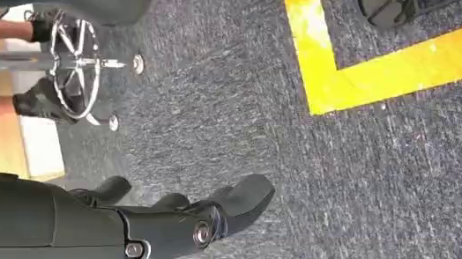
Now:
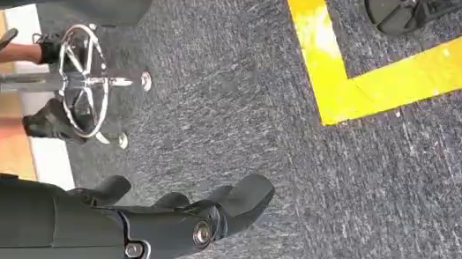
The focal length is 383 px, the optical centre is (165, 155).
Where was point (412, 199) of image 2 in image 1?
[392, 190]
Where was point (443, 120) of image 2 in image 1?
[426, 114]
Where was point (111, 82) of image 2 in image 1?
[103, 63]
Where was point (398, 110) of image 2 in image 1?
[383, 103]
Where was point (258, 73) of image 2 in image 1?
[250, 60]
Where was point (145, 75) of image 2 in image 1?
[138, 58]
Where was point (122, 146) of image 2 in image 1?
[113, 128]
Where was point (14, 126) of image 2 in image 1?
[3, 104]
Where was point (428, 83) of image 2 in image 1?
[414, 77]
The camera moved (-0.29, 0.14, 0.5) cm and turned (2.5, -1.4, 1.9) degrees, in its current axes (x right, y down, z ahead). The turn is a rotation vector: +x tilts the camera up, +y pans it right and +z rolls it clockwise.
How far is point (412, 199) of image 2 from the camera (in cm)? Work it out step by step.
Same point in image 1: (392, 190)
Lens distortion: small
Without the rotation = (392, 190) rotated by (-2.5, 1.4, -1.9) degrees = (407, 200)
Shift in x = 407 - 412 = -5 px, too small to triangulate
Estimated depth ~ 43.3 cm
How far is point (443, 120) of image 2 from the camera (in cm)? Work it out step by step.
Same point in image 1: (426, 114)
Lens distortion: small
Without the rotation = (426, 114) rotated by (-2.5, 1.4, -1.9) degrees = (438, 121)
Shift in x = 438 - 443 = -5 px, too small to triangulate
Estimated depth ~ 39.8 cm
